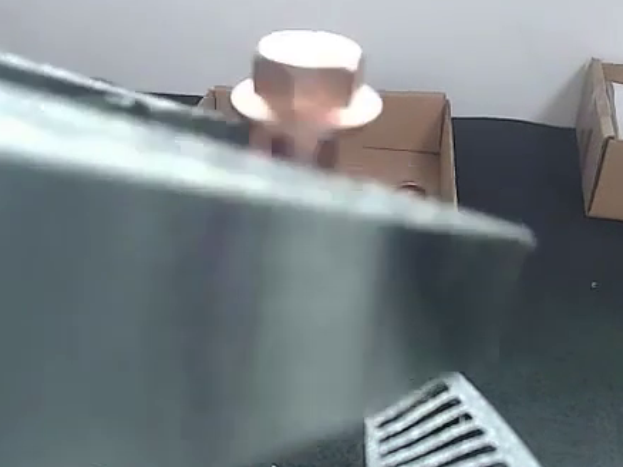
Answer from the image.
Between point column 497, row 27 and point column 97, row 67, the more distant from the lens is point column 97, row 67.
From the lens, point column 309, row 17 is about 0.447 metres away.
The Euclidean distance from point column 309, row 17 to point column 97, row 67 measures 0.182 metres.
